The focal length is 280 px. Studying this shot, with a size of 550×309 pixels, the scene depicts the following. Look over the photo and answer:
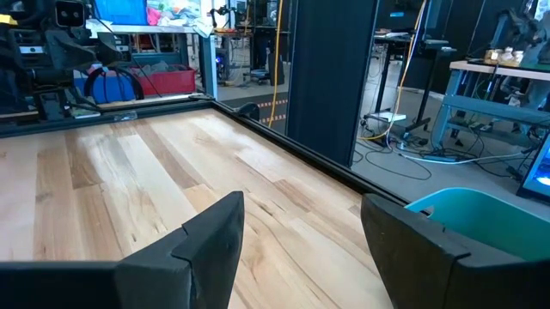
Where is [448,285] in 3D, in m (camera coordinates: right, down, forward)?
(0.037, 0.028, 0.061)

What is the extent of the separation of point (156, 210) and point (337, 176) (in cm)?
28.5

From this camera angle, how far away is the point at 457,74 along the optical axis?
2.597 meters

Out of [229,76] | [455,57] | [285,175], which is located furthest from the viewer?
[229,76]

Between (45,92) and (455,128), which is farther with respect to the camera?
(455,128)

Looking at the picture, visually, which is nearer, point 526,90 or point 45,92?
point 45,92

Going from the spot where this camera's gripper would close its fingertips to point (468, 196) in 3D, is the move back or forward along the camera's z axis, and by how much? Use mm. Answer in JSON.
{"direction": "forward", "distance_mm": 186}

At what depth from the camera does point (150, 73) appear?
256.1 cm

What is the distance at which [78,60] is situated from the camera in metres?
0.472

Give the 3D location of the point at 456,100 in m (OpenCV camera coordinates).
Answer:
(1.717, -0.544, 2.653)

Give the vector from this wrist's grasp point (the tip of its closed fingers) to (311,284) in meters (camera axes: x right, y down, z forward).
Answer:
(0.023, 0.111, 0.170)

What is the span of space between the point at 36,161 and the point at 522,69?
285.2cm

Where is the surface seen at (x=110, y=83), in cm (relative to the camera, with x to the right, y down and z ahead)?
(-87.5, -38.2, 143.0)

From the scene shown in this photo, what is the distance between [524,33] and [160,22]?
3.072 metres

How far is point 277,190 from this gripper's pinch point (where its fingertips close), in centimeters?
32.6

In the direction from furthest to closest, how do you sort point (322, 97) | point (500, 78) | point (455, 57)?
point (455, 57)
point (500, 78)
point (322, 97)

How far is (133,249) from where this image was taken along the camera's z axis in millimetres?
309

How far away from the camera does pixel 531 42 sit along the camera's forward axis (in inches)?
88.16

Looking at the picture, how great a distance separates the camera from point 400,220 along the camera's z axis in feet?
0.260

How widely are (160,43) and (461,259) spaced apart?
3.595 metres

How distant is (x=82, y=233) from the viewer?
1.072ft

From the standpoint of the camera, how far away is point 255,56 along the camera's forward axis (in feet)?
17.154

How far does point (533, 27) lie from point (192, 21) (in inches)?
114.39

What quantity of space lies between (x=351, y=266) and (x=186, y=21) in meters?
2.820

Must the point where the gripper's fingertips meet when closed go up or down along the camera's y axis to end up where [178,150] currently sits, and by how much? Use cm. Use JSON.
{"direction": "up", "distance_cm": 3.1}

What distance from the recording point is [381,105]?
3.691 metres

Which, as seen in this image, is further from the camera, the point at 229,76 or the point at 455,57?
the point at 229,76
